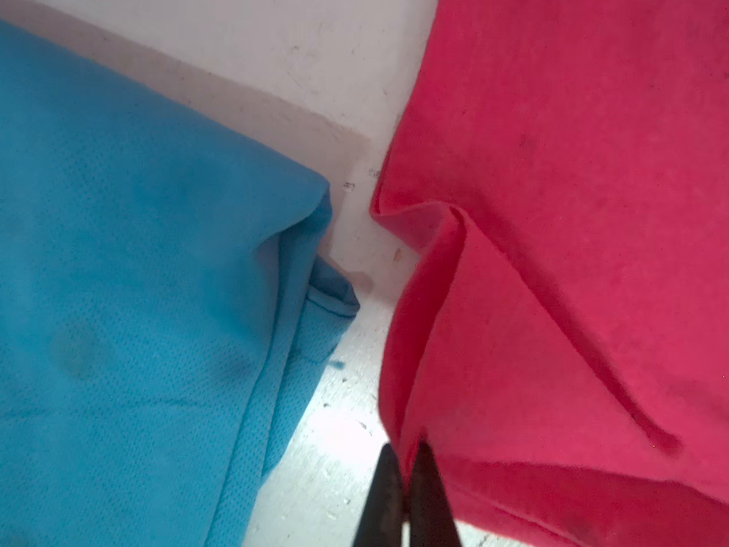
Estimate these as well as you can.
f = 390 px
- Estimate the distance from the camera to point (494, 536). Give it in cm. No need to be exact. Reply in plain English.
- Point (494, 536) is at a depth of 16 cm.
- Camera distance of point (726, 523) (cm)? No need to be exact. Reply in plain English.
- From the viewpoint of this photo, point (726, 523) is 15 cm away.
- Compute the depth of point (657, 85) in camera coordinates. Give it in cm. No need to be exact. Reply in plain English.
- Point (657, 85) sits 12 cm from the camera.
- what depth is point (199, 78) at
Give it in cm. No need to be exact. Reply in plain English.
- The camera is separated from point (199, 78) by 13 cm.
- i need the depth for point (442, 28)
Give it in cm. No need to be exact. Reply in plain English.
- The image puts point (442, 28) at a depth of 12 cm.
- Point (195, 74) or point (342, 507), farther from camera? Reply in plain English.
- Given point (195, 74) and point (342, 507), the farther one from the lens is point (342, 507).
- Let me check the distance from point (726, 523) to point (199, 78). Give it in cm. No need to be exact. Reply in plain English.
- The vector from point (726, 523) to point (199, 78) has a length of 25 cm.
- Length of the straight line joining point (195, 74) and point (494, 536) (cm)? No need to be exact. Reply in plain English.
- The actual distance between point (195, 74) and point (494, 536) is close to 19 cm.
